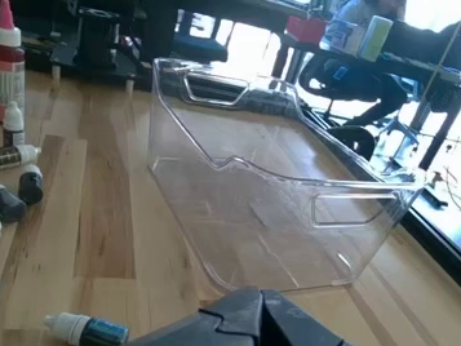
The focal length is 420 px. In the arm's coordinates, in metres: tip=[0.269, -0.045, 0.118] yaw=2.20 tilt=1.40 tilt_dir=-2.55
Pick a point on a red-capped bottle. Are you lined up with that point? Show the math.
Red-capped bottle: pixel (4, 52)
Spot straight below the gripper: below the picture
Error right in the picture ≈ -0.229 m
Error up in the picture ≈ 0.362 m
Picture right, in the arm's axes = (cos(yaw), sin(yaw)) = (cos(2.20), sin(2.20)) = (-0.589, 0.808)
Picture up, in the arm's axes = (-sin(yaw), cos(yaw)) = (-0.808, -0.589)
Move = error right × picture right + error up × picture up = -0.229 × (-0.589, 0.808) + 0.362 × (-0.808, -0.589) = (-0.158, -0.398) m
New position = tip + move = (0.269, -0.045) + (-0.158, -0.398) = (0.111, -0.443) m
Distance to move = √((-0.158)² + (-0.398)²) = 0.428 m
Lined up (within 0.02 m)? 0.428 ≥ 0.02, so no
